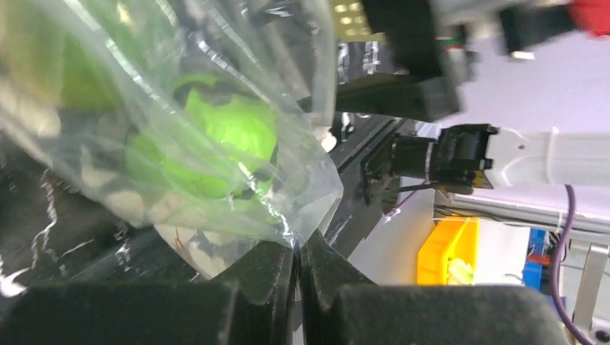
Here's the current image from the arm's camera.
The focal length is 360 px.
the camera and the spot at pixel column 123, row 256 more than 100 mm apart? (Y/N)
Y.
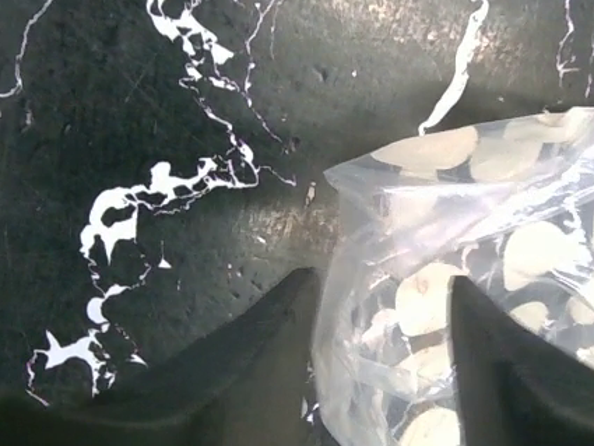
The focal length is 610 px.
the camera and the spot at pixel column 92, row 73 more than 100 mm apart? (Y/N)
Y.
